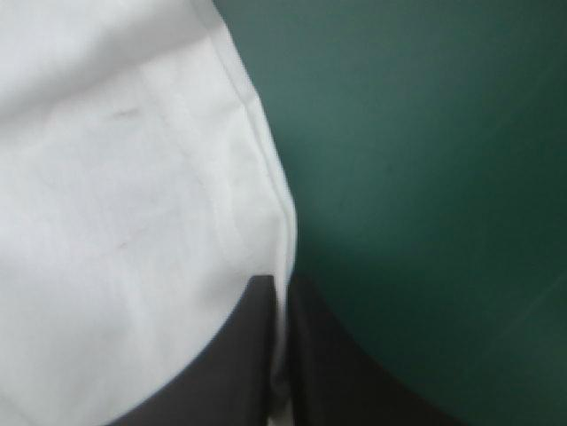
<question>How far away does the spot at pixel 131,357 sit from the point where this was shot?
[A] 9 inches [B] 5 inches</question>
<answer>B</answer>
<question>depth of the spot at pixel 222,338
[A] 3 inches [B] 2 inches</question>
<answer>A</answer>
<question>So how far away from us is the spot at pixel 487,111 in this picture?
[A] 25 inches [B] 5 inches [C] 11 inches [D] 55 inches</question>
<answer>B</answer>
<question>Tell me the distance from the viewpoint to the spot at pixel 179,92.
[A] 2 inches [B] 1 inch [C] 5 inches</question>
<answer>C</answer>
